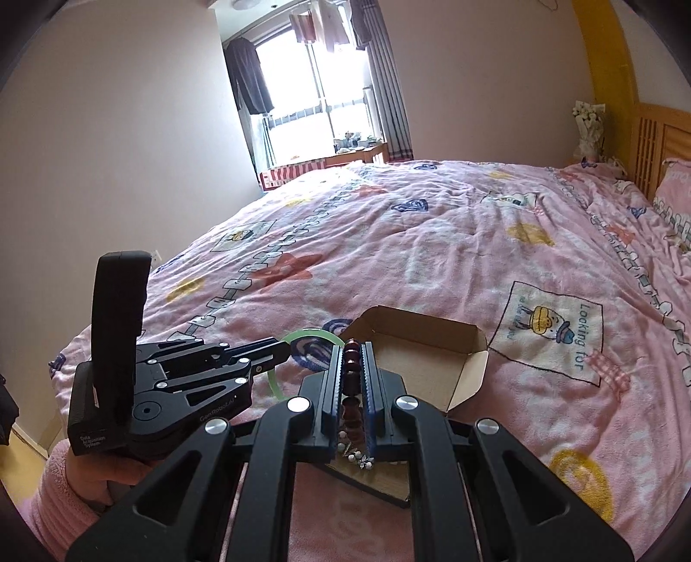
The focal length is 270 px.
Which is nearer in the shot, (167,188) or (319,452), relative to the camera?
(319,452)

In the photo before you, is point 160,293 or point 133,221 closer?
point 160,293

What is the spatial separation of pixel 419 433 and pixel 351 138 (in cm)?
255.6

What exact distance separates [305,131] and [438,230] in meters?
2.694

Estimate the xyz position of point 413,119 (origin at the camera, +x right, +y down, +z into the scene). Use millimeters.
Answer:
(485, -1215, 1642)

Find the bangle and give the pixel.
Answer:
(311, 334)

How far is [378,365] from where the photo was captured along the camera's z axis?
0.317 m

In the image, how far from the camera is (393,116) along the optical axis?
2.067m

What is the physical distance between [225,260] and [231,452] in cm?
72.8

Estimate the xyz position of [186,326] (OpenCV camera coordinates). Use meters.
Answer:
(-0.340, 0.087, 0.482)

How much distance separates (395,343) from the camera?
1.150ft

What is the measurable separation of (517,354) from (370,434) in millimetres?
312

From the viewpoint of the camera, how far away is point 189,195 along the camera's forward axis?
160.0 centimetres

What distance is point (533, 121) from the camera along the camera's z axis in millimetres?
1191

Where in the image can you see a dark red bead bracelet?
[351,359]

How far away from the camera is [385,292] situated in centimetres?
44.9

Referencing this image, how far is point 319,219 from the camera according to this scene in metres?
0.800

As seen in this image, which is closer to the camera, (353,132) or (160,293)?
(160,293)

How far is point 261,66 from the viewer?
215.3cm
